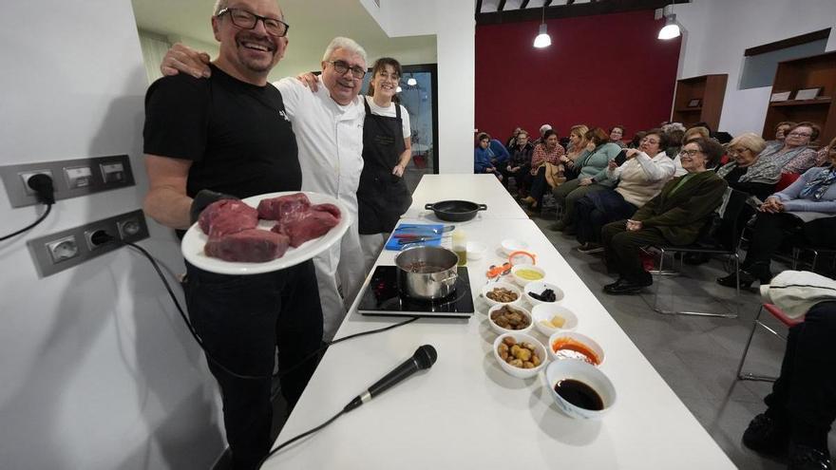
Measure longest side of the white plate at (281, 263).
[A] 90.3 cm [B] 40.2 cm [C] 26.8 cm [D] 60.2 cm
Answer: [C]
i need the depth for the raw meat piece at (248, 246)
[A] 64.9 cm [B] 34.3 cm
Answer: [A]
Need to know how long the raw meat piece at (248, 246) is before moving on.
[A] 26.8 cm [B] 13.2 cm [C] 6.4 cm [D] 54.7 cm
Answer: [B]
